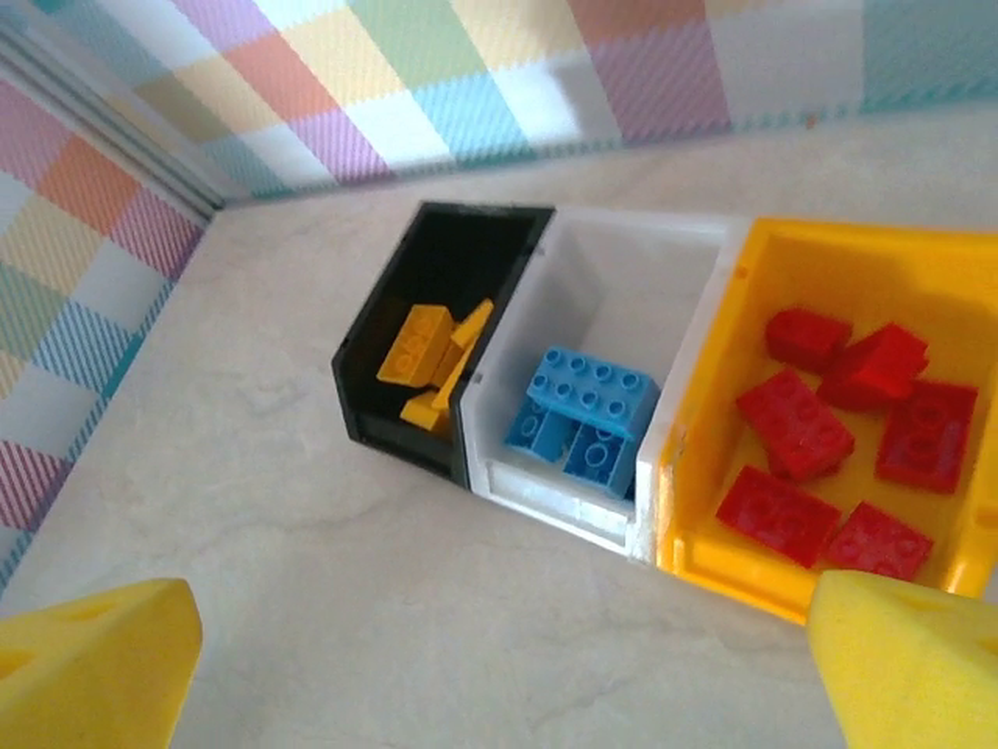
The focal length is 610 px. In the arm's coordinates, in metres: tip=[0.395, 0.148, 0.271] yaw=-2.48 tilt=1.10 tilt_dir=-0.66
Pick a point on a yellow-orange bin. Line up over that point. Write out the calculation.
Yellow-orange bin: pixel (930, 281)
Spot straight below the gripper: (739, 719)
Error right in the picture ≈ 0.131 m
Error up in the picture ≈ 0.169 m
Picture right, in the arm's axes = (cos(yaw), sin(yaw)) = (cos(-2.48), sin(-2.48)) = (-0.789, -0.614)
Picture up, in the arm's axes = (-sin(yaw), cos(yaw)) = (0.614, -0.789)
Move = error right × picture right + error up × picture up = 0.131 × (-0.789, -0.614) + 0.169 × (0.614, -0.789) = (0.000, -0.214) m
Goal = tip + move = (0.395, 0.148) + (0.000, -0.214) = (0.395, -0.066) m
Distance to move = √(0.000² + (-0.214)²) = 0.214 m
Already lined up (within 0.02 m)? 0.214 ≥ 0.02, so no
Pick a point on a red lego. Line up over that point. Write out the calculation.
Red lego: pixel (764, 507)
Spot straight below the gripper: (739, 719)
Error right in the picture ≈ 0.035 m
Error up in the picture ≈ 0.088 m
Picture right, in the arm's axes = (cos(yaw), sin(yaw)) = (cos(-2.48), sin(-2.48)) = (-0.789, -0.614)
Picture up, in the arm's axes = (-sin(yaw), cos(yaw)) = (0.614, -0.789)
Move = error right × picture right + error up × picture up = 0.035 × (-0.789, -0.614) + 0.088 × (0.614, -0.789) = (0.026, -0.091) m
Goal = tip + move = (0.395, 0.148) + (0.026, -0.091) = (0.421, 0.057) m
Distance to move = √(0.026² + (-0.091)²) = 0.095 m
Already lined up (within 0.02 m)? 0.095 ≥ 0.02, so no
